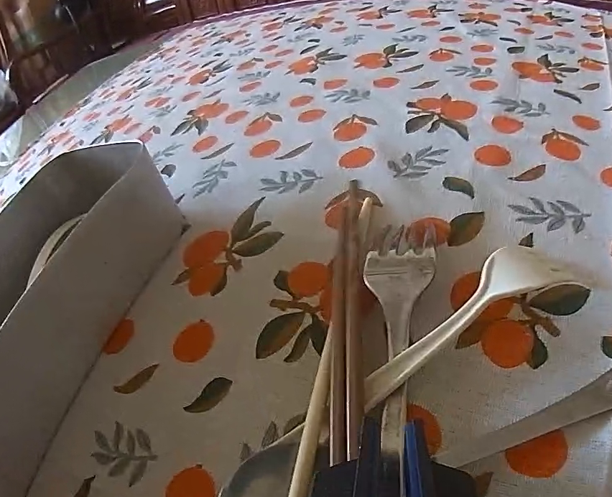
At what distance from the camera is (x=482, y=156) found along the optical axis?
223mm

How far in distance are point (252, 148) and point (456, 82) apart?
15.4 centimetres

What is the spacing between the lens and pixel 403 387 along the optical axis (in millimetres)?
137

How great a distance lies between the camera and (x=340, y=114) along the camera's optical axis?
298 mm

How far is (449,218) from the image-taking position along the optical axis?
7.67 inches

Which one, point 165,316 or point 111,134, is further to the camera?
point 111,134

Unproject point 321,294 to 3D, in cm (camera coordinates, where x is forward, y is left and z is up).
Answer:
(18.4, -0.6, -1.9)

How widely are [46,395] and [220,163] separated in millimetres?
183

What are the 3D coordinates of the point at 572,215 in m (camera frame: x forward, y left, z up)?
(0.177, -0.120, 0.020)

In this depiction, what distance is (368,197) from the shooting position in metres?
0.218

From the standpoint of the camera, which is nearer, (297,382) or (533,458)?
(533,458)

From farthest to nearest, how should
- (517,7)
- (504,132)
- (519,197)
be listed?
(517,7), (504,132), (519,197)

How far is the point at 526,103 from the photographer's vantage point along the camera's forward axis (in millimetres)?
259

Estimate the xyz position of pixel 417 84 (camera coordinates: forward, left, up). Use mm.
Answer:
(308, -77, 125)

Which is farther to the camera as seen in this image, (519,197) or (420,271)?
(519,197)

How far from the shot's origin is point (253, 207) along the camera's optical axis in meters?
0.243

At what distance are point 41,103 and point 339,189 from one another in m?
0.910

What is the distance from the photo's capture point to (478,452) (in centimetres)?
11.7

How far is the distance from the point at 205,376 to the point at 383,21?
0.444m

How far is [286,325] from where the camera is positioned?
0.579 ft

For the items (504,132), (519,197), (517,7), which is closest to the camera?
(519,197)

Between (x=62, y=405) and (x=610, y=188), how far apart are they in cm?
28.7

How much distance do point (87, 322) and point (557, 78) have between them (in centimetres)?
34.3
